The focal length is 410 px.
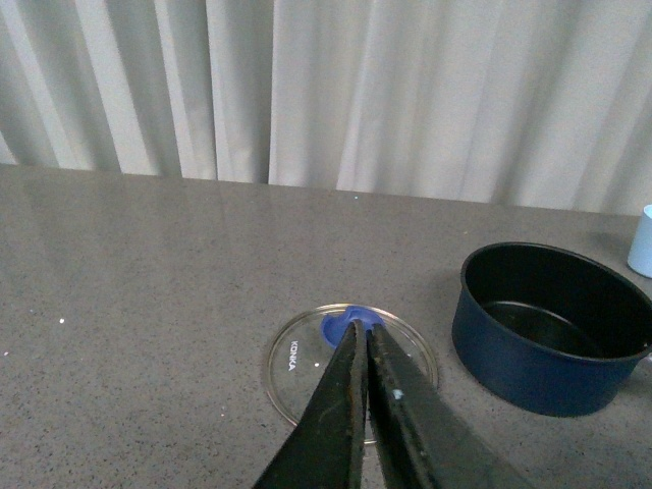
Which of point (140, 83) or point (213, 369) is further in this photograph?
point (140, 83)

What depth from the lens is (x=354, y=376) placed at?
7.7 centimetres

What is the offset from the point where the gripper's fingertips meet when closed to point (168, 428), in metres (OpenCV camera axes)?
(-0.141, 0.128, 0.238)

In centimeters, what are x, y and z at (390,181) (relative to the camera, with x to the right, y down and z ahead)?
(12.2, -12.8, 75.7)

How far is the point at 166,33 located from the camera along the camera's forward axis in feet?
2.012

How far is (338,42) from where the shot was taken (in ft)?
2.072

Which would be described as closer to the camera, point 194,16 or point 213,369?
point 213,369

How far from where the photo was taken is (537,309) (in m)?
0.474

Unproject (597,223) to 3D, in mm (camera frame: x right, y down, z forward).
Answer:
(456, -45, 675)

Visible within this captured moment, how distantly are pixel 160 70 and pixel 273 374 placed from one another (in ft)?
1.877

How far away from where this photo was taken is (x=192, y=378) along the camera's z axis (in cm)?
38.5

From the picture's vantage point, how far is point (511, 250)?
1.471 ft

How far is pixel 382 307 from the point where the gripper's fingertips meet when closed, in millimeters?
385

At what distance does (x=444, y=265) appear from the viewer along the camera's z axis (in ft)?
1.827

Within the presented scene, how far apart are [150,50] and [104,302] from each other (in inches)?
17.50

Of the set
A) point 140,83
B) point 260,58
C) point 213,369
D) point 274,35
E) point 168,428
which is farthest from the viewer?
point 140,83

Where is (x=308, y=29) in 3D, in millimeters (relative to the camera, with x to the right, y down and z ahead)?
(-25, -333, 606)

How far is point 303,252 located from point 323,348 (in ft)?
0.627

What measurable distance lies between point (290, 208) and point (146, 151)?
308 mm

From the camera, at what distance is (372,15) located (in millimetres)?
582

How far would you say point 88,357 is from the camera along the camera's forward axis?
1.335 ft

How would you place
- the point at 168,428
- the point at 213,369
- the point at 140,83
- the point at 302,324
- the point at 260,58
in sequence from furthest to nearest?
1. the point at 140,83
2. the point at 260,58
3. the point at 302,324
4. the point at 213,369
5. the point at 168,428

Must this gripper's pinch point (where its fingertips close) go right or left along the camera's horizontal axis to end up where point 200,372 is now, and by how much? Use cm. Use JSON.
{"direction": "left", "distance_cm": 13.0}

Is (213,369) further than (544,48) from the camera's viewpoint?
No

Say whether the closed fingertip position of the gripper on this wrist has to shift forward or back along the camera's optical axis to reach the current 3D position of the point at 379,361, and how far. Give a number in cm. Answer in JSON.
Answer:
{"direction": "back", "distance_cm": 1.9}

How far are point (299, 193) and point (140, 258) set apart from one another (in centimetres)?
30.5

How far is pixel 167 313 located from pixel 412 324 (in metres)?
0.279
